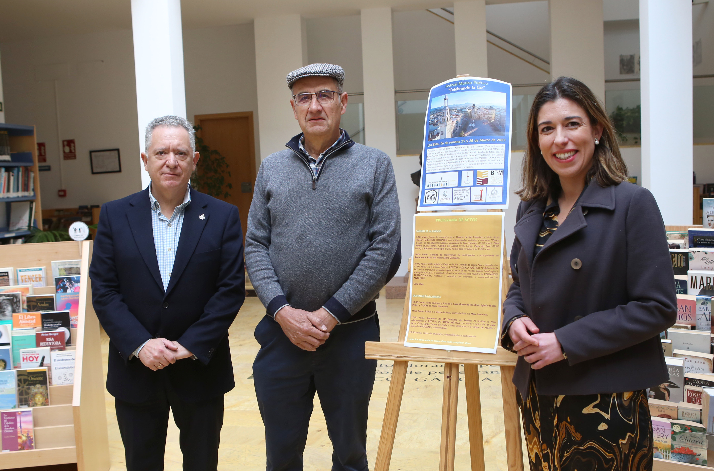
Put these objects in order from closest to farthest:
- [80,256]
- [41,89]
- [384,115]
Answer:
[80,256], [384,115], [41,89]

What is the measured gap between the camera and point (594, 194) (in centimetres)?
134

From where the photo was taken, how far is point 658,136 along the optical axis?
12.7 feet

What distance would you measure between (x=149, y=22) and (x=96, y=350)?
2.76 meters

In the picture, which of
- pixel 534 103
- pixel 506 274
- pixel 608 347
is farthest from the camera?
pixel 506 274

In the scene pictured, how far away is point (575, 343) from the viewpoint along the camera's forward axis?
1.26 m

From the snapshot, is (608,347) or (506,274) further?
(506,274)

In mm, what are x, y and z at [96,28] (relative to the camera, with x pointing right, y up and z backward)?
(-3850, 3054, -7629)

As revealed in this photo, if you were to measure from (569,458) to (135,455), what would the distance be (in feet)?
4.70

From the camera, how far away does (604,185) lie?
1.35 meters

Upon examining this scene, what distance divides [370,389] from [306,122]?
3.26 feet

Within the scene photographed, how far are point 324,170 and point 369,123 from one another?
5.36 m

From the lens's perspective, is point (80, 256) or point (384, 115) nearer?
point (80, 256)

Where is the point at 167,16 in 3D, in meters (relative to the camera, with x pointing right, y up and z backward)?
(-1.52, 1.76, -4.15)

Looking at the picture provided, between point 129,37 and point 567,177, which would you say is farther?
point 129,37

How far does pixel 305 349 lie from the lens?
179 cm

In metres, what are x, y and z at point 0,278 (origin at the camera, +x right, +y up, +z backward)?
(-1.78, -0.21, -2.58)

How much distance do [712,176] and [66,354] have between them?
354 inches

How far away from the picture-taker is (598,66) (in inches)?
257

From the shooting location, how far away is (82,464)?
95.8 inches

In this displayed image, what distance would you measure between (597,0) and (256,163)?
5.60 metres

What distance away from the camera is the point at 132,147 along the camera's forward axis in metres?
8.28

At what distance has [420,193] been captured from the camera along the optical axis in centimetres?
178
